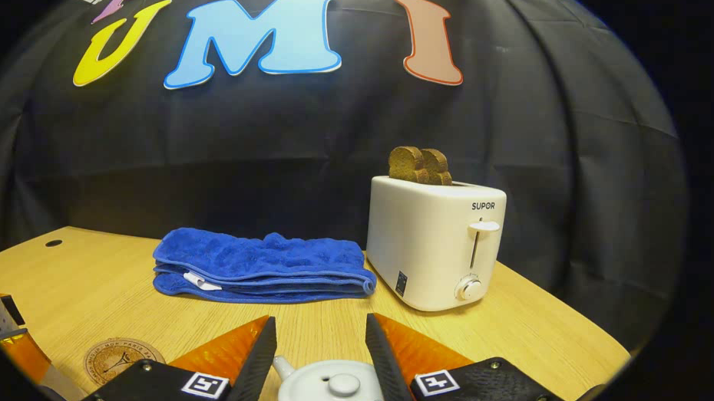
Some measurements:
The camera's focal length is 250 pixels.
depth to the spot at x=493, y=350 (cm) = 17.6
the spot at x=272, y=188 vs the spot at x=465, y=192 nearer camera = spot at x=465, y=192
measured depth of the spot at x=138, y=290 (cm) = 21.0
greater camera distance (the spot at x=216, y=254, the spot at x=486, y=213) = spot at x=216, y=254
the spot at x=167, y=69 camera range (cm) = 31.3
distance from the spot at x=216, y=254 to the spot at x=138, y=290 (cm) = 13.9
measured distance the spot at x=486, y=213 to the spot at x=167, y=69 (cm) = 60.0
